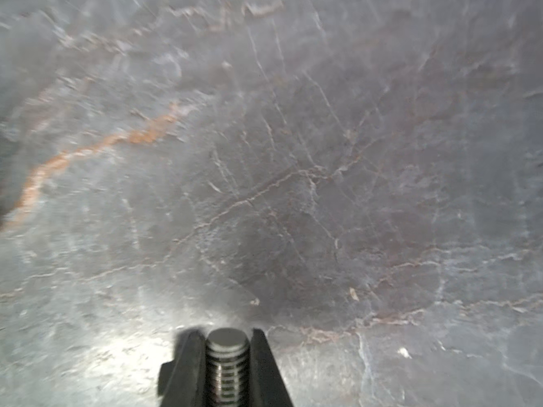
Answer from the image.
the spot at pixel (116, 254) camera distance = 0.116 metres.
depth of the spot at pixel (372, 41) = 0.113 metres.
camera range to the spot at pixel (288, 214) = 0.118 metres.
the spot at pixel (79, 203) camera range = 0.113 metres.
